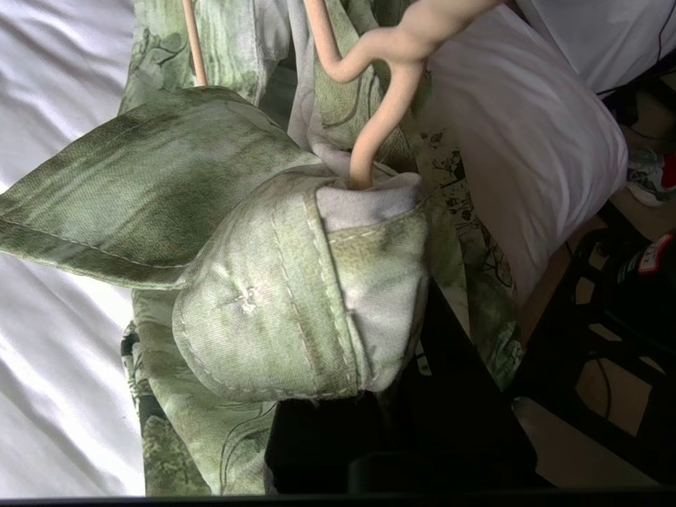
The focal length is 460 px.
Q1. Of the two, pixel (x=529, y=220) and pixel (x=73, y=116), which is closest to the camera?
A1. Pixel (x=73, y=116).

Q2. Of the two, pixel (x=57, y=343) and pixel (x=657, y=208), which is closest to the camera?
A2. Pixel (x=57, y=343).

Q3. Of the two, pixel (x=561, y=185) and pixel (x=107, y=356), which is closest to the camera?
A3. Pixel (x=107, y=356).

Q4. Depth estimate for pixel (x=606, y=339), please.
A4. Somewhere near 0.433m.

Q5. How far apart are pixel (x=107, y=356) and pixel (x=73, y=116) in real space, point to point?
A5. About 0.185m.

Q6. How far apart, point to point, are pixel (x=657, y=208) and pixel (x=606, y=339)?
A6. 0.994m or so.

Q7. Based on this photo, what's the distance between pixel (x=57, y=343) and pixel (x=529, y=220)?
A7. It's about 0.416m.

